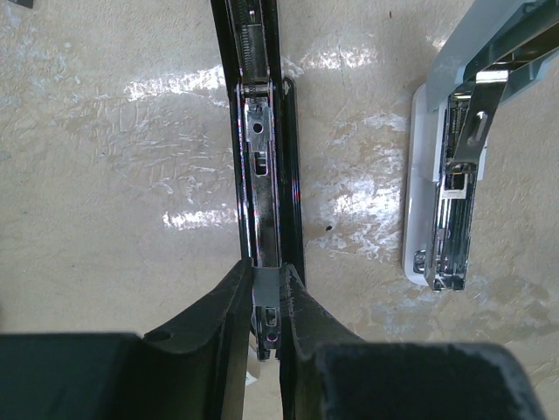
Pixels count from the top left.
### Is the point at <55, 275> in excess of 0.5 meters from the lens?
no

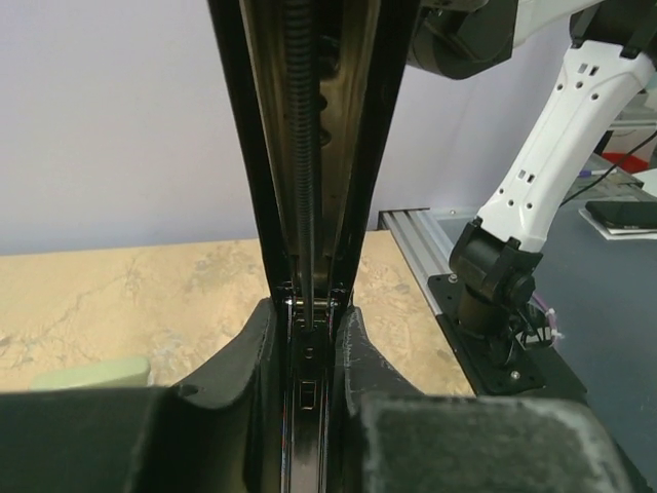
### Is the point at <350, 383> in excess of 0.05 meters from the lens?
yes

